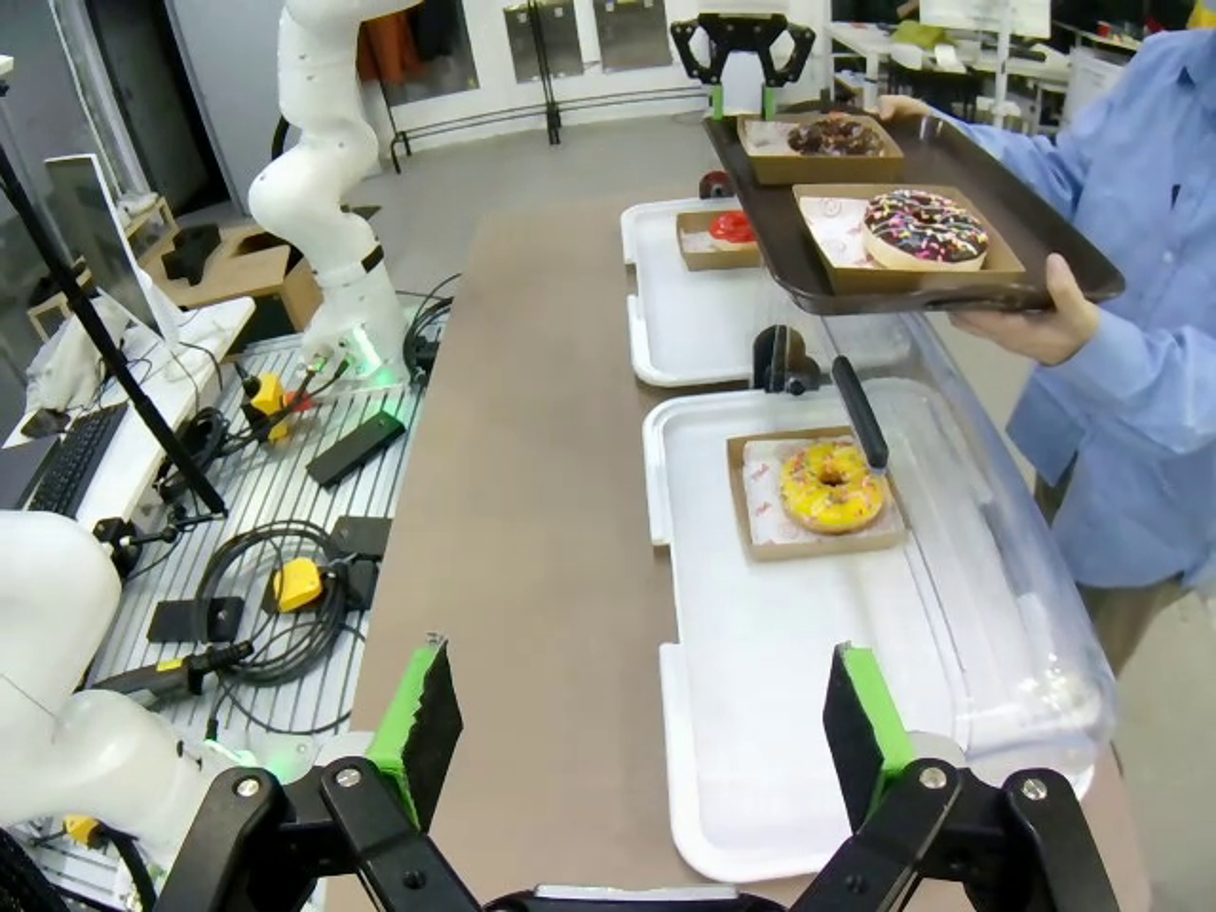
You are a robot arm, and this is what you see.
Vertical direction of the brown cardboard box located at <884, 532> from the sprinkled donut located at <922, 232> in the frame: down
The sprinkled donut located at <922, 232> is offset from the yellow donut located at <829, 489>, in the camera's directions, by 4cm to the right, 19cm up and 12cm back.
